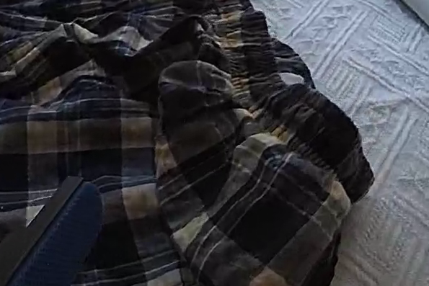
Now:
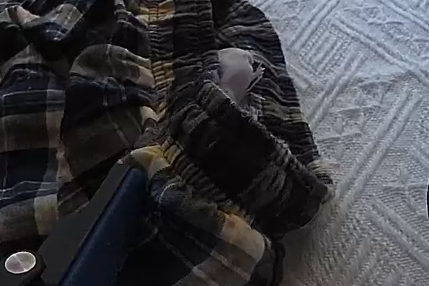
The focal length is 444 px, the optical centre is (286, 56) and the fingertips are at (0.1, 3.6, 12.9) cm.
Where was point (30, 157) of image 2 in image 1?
[105, 156]
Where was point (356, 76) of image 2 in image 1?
[367, 100]
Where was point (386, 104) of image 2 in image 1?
[392, 121]
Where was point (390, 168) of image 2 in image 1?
[401, 166]
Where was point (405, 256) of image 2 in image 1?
[421, 226]
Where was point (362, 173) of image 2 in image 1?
[382, 169]
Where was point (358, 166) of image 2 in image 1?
[379, 164]
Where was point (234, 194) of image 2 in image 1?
[334, 166]
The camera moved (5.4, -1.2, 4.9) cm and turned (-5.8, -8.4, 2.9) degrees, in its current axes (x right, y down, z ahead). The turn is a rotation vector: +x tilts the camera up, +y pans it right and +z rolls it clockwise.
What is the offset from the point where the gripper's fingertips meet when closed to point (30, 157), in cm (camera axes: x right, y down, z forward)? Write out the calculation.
Same point in image 1: (105, 156)
Lens distortion: too large to triangulate
Depth by eye ≈ 16.5 cm
Right of the camera ≈ -11.0 cm
Down from the camera ≈ 4.4 cm
Offset = (right, down, depth) - fingertips = (-11.0, 4.4, 16.5) - (0.1, 3.6, 12.9) = (-11.1, 0.8, 3.6) cm
Between the fingers? no
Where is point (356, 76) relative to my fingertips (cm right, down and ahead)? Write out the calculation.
Same point in image 1: (367, 100)
Lens distortion: small
With the camera's turn undone = (367, 100) rotated by (5.8, 8.4, -2.9) degrees = (437, 50)
Disparity in x = 437 - 356 = 81 px
Pixels from centre = 437 - 286 = 151 px
Depth = (focal length · move right - pixels from centre · move ahead) / disparity = (444 · 5.4 - 151 · 4.9) / 81 = (2397.6 - 739.9) / 81 = 1657.7 / 81 = 20.5 cm
Right of the camera = (x - centre x) · depth / focal length = (356 - 286) · 20.5 / 444 = 3.2 cm
Down from the camera = (y - centre y) · depth / focal length = (76 - 56) · 20.5 / 444 = 0.9 cm
Offset = (right, down, depth) - fingertips = (3.2, 0.9, 20.5) - (0.1, 3.6, 12.9) = (3.1, -2.7, 7.6) cm
Between the fingers? no
